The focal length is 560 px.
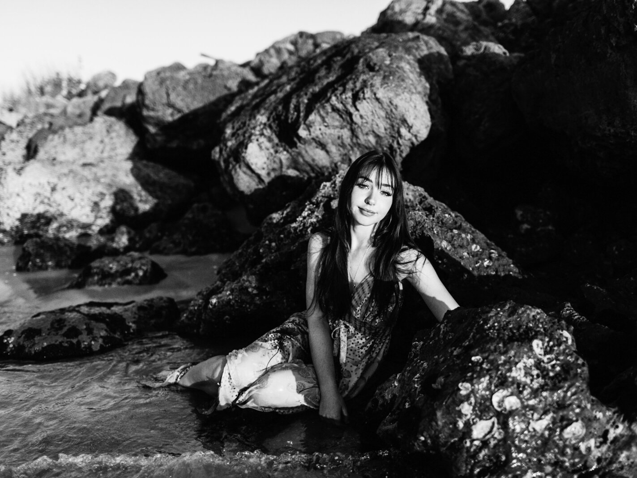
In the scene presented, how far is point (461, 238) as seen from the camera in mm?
4679

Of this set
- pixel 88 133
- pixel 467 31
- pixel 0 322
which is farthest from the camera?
pixel 88 133

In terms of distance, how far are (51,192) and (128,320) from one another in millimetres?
5776

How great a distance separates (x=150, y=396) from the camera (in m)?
4.17

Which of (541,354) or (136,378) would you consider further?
(136,378)

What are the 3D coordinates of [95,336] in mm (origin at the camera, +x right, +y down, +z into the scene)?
(-2070, 902, 5171)

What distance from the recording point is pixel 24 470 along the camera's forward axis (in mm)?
3191

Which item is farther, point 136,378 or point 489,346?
point 136,378

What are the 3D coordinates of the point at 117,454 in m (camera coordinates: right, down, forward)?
(-1.20, 1.29, 3.32)

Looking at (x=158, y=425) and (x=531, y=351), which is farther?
(x=158, y=425)

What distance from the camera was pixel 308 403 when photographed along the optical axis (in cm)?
374

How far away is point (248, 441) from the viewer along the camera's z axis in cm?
349

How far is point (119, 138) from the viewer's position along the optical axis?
1241 centimetres

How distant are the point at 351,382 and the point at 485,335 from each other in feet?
4.58

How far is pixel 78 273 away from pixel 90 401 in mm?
4450

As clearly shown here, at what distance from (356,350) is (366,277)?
0.52 m

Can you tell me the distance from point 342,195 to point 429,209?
129cm

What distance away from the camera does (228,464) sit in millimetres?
3231

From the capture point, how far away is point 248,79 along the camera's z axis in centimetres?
1152

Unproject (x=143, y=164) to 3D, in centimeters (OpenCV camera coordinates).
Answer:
(-352, -150, 1119)

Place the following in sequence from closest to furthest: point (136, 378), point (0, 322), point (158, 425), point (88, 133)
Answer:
point (158, 425) < point (136, 378) < point (0, 322) < point (88, 133)

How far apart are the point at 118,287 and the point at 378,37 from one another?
4.68 meters

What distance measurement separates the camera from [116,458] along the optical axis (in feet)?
10.8
